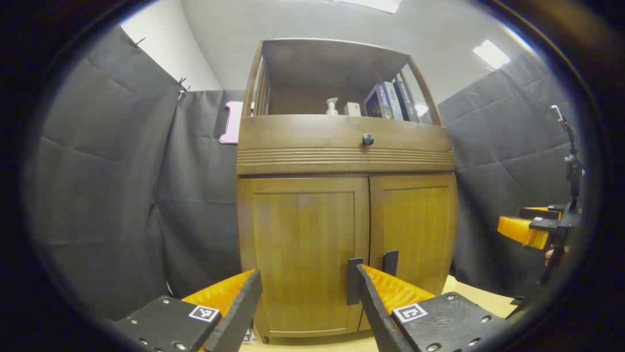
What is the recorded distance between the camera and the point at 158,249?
0.664 metres

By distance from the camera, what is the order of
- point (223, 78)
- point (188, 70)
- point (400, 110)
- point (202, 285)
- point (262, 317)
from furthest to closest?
point (223, 78) → point (188, 70) → point (202, 285) → point (400, 110) → point (262, 317)

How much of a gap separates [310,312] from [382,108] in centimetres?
77.0

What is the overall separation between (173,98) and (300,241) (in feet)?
4.441

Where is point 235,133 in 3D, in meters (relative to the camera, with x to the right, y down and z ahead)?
(-0.488, -0.312, 1.075)

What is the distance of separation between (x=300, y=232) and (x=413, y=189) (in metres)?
0.270

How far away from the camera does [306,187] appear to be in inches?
14.19

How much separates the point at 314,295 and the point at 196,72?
222.3 centimetres

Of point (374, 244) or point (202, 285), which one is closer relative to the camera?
point (374, 244)

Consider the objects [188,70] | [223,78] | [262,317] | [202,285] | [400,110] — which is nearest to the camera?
[262,317]

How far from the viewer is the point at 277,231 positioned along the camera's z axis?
1.117 feet

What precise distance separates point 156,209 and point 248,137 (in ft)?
2.871

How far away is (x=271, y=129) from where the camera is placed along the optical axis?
37.7cm

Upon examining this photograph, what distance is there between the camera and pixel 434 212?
37.1cm

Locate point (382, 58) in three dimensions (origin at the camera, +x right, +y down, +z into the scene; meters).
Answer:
(0.293, -0.554, 0.578)

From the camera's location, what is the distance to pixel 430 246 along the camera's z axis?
35.7 centimetres

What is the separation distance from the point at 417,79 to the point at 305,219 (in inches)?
26.98

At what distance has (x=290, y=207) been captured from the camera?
1.157 ft

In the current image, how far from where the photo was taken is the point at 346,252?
34.4 cm

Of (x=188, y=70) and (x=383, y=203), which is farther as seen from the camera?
(x=188, y=70)

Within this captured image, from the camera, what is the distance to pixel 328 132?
387 millimetres

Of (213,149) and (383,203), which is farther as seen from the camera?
(213,149)

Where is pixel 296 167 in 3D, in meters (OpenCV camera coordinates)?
(-0.031, -0.019, 0.360)
